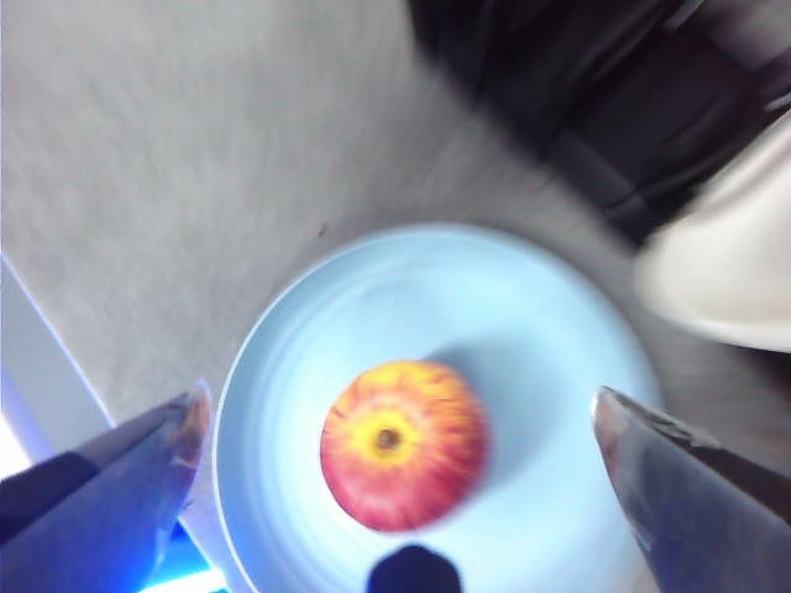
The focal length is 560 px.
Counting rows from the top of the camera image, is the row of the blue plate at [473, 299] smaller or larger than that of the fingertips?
The row number is smaller for the blue plate at [473, 299].
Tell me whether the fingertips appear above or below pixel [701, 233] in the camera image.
The fingertips appear below pixel [701, 233] in the camera image.
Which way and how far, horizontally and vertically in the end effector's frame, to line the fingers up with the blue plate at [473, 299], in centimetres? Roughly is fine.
Move the gripper 3 centimetres to the right and 3 centimetres down.
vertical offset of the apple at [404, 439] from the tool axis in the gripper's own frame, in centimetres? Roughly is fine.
For the arm to point straight at the apple at [404, 439], its up/down shift in the gripper's frame is 5 centimetres down.
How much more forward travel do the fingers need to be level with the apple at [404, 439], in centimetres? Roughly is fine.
6 centimetres from the fingertips.
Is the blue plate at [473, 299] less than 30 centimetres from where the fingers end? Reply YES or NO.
YES.
